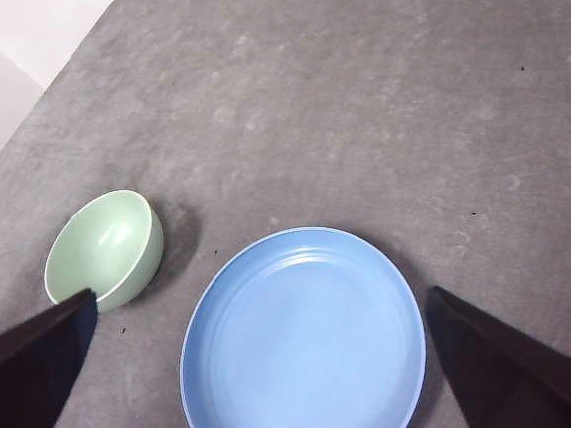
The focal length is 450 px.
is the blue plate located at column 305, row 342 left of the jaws No
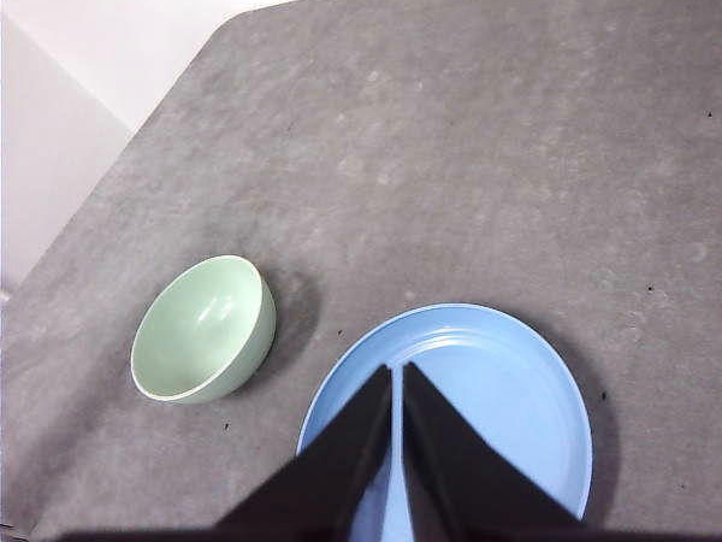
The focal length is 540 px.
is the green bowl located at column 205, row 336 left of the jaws Yes
